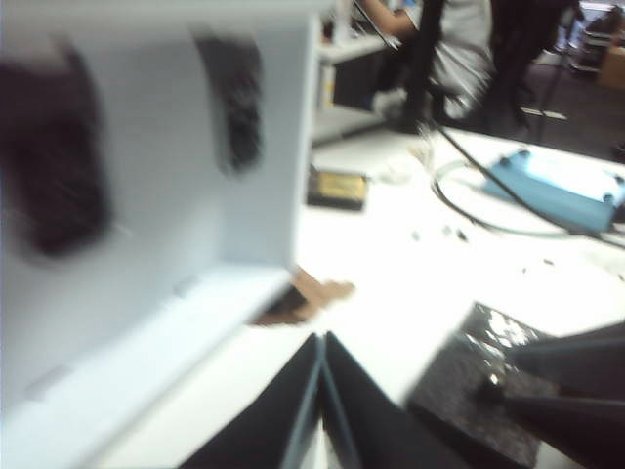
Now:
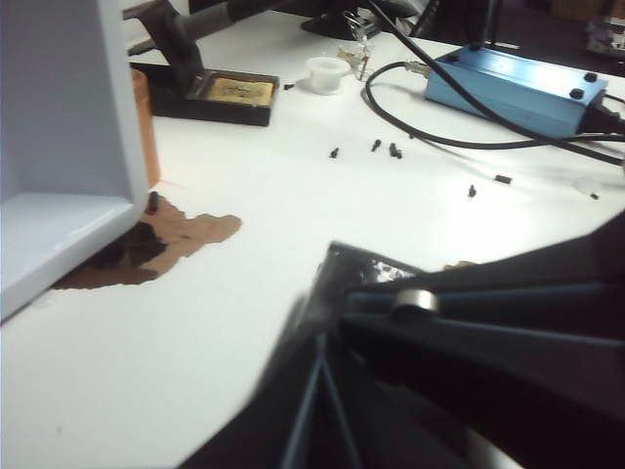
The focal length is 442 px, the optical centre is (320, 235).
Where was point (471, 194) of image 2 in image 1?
[523, 271]
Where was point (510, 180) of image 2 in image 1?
[553, 262]
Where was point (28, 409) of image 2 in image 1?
[244, 400]
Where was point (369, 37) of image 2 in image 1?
[431, 135]
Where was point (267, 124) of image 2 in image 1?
[360, 209]
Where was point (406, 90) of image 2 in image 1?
[466, 183]
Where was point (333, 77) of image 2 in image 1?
[409, 173]
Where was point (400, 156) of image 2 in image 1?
[466, 239]
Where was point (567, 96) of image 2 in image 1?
[600, 199]
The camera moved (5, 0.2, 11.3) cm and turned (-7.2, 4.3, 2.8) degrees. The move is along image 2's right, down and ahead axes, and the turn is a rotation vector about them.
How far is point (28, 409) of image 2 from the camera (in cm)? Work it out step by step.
Match in image 1: (244, 400)
Lens distortion: small
Corrected for the turn = (244, 400) rotated by (7.2, -4.3, -2.8) degrees = (220, 345)
Shift in x = 220 − 28 = 192 px
Pixels from centre = 220 − 320 = -100 px
Depth = (focal length × move right − pixels from centre × move ahead) ÷ shift = (442 × 5 − (-100) × 11.3) ÷ 192 = (2210 − (-1130)) ÷ 192 = 3340 ÷ 192 = 17.4 cm
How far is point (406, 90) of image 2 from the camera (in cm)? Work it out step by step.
Match in image 1: (466, 183)
Lens distortion: small
Corrected for the turn = (466, 183) rotated by (7.2, -4.3, -2.8) degrees = (429, 121)
Shift in y = 121 − 90 = 31 px
Pixels from centre = 121 − 235 = -114 px
Depth = (focal length × move down − pixels from centre × move ahead) ÷ shift = (442 × 0.2 − (-114) × 11.3) ÷ 31 = (88.4 − (-1288.2)) ÷ 31 = 1376.6 ÷ 31 = 44.4 cm
